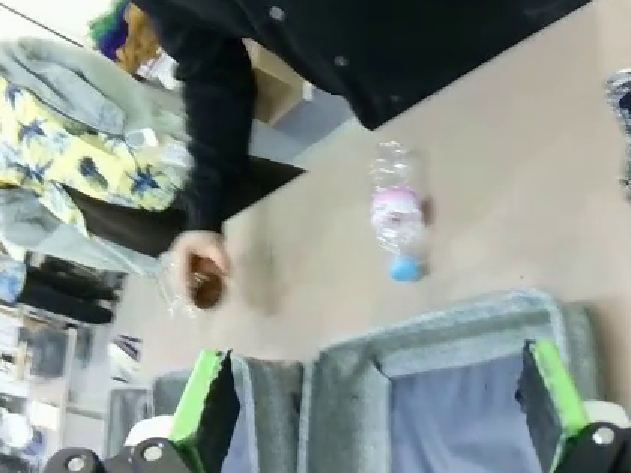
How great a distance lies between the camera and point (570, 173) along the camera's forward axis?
1.513 feet

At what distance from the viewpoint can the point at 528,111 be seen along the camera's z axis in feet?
1.714

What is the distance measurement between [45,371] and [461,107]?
2383 mm

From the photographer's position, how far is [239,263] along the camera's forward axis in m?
0.944

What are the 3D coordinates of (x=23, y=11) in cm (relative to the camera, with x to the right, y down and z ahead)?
(-302.7, -221.0, 460.2)

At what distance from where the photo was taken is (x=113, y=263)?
4.714ft

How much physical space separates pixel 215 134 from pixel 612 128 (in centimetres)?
56.6

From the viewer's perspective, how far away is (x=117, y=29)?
8.437ft

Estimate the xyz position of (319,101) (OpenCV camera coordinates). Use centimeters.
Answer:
(1.4, -69.6, 272.8)

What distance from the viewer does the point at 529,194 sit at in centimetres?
49.5

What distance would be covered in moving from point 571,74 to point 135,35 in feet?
8.603

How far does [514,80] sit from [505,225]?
169 mm

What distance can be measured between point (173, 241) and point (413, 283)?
89.9 cm

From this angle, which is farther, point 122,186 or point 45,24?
point 45,24

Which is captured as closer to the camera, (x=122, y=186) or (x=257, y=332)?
(x=257, y=332)

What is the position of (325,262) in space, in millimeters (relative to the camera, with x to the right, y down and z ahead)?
(13, 35, 736)

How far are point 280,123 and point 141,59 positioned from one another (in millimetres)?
864

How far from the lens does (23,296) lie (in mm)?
4126

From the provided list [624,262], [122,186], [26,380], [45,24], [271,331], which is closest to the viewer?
[624,262]

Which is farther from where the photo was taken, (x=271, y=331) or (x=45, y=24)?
(x=45, y=24)

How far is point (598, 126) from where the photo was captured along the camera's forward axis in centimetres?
44.7

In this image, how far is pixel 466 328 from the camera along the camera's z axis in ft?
1.508

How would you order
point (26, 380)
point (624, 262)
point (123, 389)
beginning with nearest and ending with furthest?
point (624, 262) → point (123, 389) → point (26, 380)
